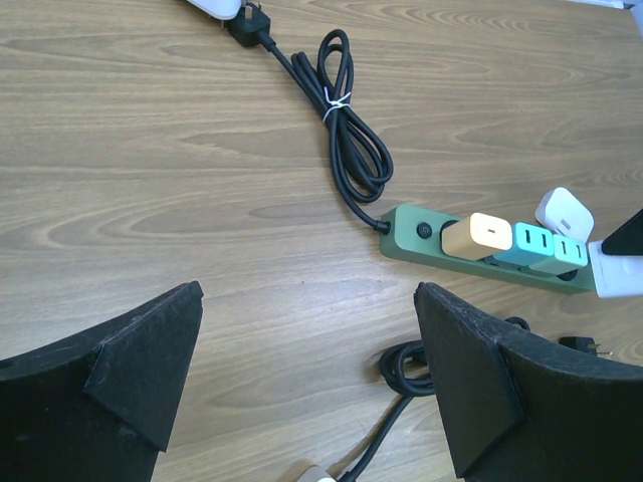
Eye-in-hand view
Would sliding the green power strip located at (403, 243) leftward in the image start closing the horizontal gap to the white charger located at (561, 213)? No
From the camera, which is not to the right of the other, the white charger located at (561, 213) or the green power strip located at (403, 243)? The green power strip
